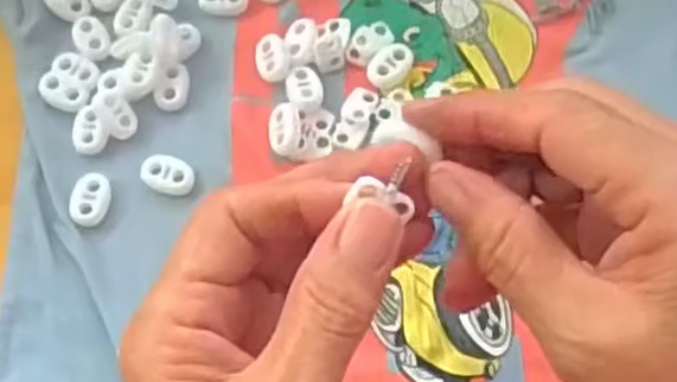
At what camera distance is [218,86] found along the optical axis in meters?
0.36

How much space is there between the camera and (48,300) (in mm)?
326

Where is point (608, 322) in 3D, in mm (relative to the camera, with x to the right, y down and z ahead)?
(67, 33, 214)

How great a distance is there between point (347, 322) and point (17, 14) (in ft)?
0.80

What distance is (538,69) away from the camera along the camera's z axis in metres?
0.37

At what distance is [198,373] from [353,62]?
7.51 inches

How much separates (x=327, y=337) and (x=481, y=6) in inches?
8.56

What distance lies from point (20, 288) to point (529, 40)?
0.24 metres

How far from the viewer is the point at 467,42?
0.37 metres

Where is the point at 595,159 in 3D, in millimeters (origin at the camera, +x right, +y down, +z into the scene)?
(65, -8, 218)

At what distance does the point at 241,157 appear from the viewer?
1.153 ft

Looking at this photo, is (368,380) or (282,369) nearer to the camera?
(282,369)

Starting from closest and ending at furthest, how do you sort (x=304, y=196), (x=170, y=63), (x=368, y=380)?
1. (x=304, y=196)
2. (x=368, y=380)
3. (x=170, y=63)

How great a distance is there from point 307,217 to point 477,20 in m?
0.18

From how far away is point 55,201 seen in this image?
340 mm

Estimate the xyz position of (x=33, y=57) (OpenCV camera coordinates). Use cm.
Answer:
(-13.5, -5.9, 36.3)

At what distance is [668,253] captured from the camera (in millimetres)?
208

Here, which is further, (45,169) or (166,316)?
(45,169)

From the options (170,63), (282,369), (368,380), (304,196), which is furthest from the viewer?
(170,63)

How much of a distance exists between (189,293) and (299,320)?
32 millimetres

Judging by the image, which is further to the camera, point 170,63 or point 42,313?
point 170,63

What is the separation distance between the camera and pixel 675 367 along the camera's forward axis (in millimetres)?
209

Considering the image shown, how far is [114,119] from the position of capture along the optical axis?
34.7cm
